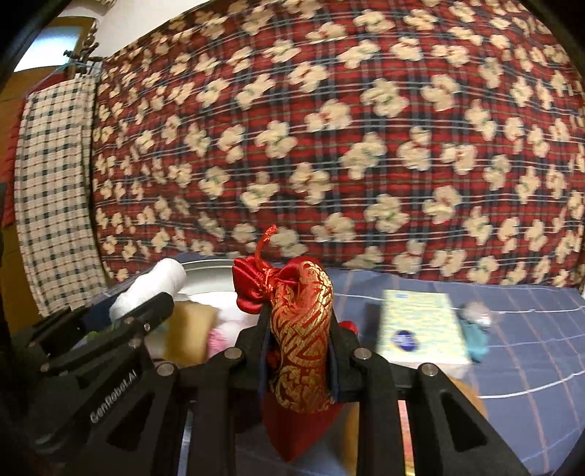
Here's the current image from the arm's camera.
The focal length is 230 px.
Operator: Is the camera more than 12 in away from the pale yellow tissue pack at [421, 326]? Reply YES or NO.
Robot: NO
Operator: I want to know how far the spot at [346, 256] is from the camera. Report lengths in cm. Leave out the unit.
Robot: 43.2
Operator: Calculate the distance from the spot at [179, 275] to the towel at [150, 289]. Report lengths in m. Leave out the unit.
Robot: 0.031
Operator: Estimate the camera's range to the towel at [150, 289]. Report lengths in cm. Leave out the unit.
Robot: 13.7
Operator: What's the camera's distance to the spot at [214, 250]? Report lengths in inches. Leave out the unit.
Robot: 21.6
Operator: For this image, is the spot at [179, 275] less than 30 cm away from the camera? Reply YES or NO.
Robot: YES
